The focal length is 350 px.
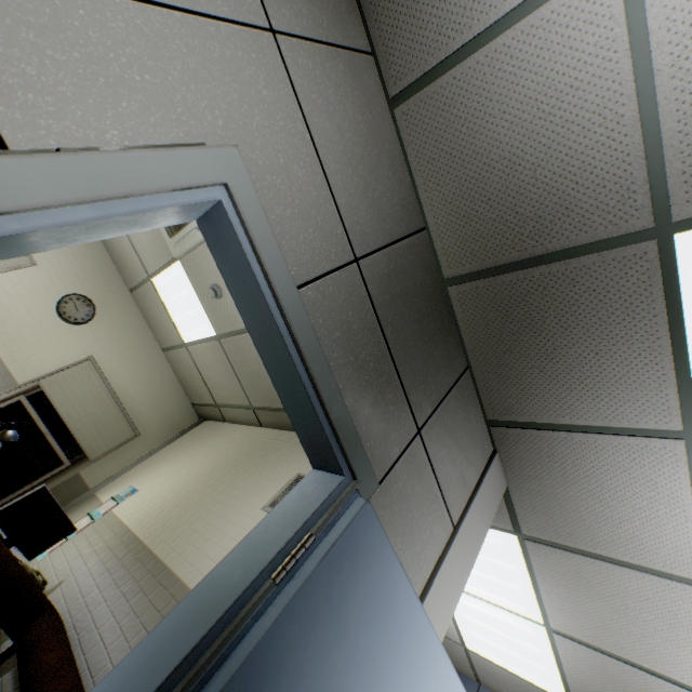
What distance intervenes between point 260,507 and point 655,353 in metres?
2.86

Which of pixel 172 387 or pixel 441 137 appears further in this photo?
pixel 172 387

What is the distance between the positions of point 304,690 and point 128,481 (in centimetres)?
448

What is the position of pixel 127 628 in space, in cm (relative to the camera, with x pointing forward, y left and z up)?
(224, 142, -183)

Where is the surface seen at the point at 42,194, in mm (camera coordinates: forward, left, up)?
(771, 676, 339)

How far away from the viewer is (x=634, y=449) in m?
1.84

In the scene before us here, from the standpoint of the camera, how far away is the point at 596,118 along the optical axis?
4.55 feet

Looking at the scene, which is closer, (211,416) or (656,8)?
(656,8)

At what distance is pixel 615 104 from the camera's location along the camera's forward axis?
1.34 metres

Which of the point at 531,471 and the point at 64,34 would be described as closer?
the point at 64,34

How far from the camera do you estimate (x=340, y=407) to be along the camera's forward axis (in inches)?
53.6

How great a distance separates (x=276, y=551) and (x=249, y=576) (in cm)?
10

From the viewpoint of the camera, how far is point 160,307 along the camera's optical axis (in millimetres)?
4855

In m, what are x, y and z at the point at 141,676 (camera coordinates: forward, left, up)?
(0.91, 0.54, -0.86)

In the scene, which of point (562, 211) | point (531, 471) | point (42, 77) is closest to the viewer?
point (42, 77)

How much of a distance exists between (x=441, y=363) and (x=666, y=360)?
101cm

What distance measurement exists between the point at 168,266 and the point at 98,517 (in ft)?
9.69

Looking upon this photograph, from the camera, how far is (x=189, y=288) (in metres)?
4.09

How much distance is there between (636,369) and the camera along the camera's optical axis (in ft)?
5.50

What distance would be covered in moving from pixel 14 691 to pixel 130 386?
12.1 feet

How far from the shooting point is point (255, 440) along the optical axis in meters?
4.22

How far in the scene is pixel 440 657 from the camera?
1445 millimetres

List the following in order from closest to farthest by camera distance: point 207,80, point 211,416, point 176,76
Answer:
1. point 176,76
2. point 207,80
3. point 211,416
